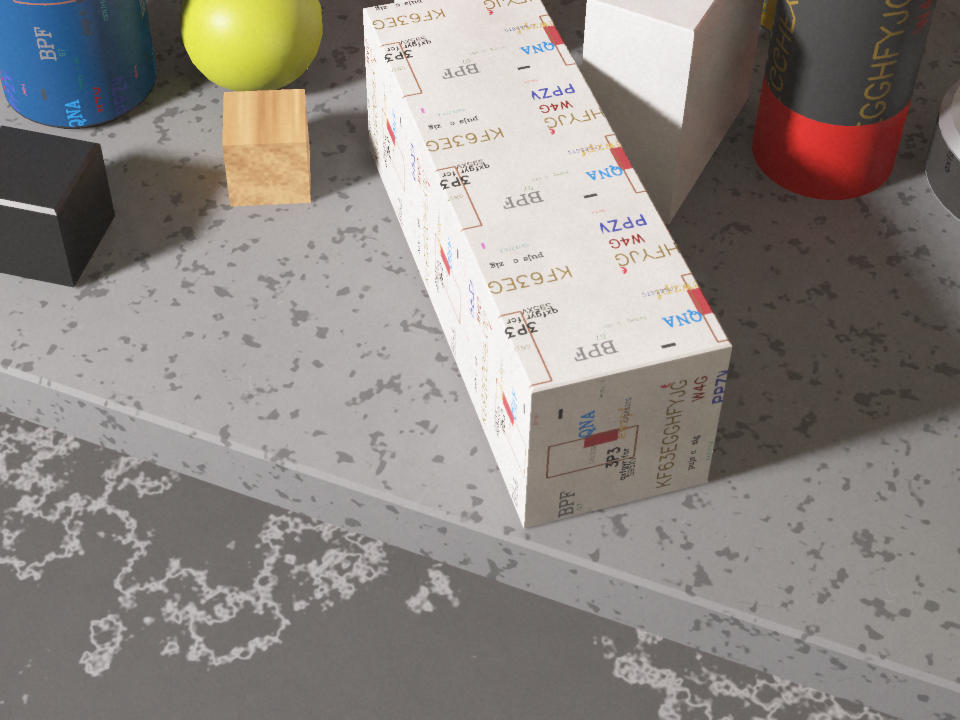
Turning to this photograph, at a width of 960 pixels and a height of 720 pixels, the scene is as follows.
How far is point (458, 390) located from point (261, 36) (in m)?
0.18

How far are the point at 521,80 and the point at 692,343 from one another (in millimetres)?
142

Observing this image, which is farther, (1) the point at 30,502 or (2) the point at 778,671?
(1) the point at 30,502

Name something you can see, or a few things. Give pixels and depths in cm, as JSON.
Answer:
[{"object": "block", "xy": [266, 147], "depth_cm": 67.1}, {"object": "box", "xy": [542, 257], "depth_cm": 57.1}]

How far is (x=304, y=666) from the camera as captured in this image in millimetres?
1599

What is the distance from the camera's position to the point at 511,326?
1.805 feet

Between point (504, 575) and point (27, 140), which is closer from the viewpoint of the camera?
point (504, 575)

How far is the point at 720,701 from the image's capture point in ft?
5.18

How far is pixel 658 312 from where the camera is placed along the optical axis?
555 millimetres

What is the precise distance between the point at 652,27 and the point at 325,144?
0.537ft

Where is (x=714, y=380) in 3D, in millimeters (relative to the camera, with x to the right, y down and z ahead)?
(77, 7, 558)

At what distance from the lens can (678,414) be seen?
1.855 feet

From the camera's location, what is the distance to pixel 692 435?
1.893 feet

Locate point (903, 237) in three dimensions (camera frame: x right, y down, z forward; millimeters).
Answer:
(171, -50, 686)

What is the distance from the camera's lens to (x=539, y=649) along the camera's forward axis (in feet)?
5.30

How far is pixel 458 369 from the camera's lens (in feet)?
2.09

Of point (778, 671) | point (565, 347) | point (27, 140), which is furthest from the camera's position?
point (27, 140)

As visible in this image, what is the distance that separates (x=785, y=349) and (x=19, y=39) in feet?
1.08
